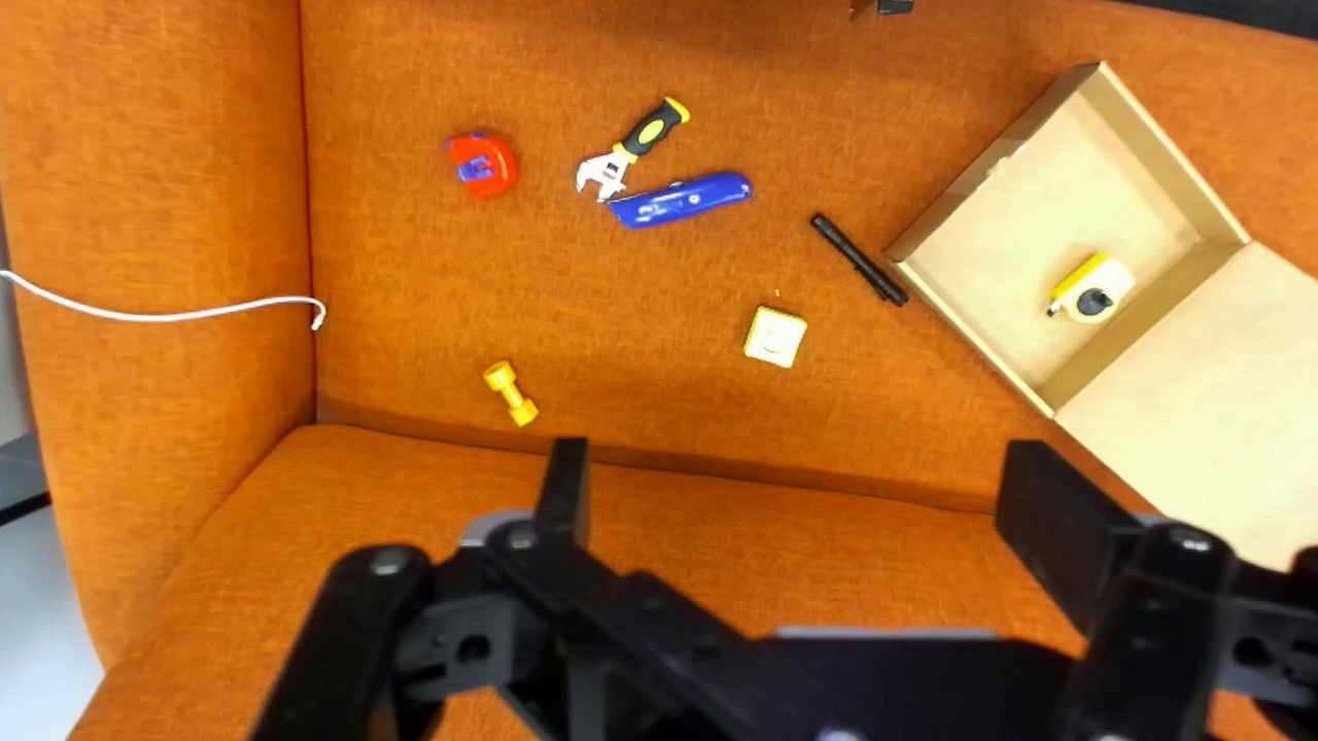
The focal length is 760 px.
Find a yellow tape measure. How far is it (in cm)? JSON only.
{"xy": [1095, 288], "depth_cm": 75.5}
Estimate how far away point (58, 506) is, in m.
0.723
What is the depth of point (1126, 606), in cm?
9.3
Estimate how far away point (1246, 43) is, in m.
0.750
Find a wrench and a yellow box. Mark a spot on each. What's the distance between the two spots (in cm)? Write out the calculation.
Wrench: pixel (644, 142), depth ≈ 73.7 cm
Yellow box: pixel (775, 337), depth ≈ 79.5 cm
Difference in the image plane ≈ 23.2 cm
Depth difference = 79.5 - 73.7 = 5.8 cm
Straight-line distance = sqrt(difference in the image plane^2 + depth difference^2) = sqrt(23.2^2 + 5.8^2) = 23.9 cm
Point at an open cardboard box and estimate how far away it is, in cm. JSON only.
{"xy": [1040, 207], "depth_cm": 76.3}
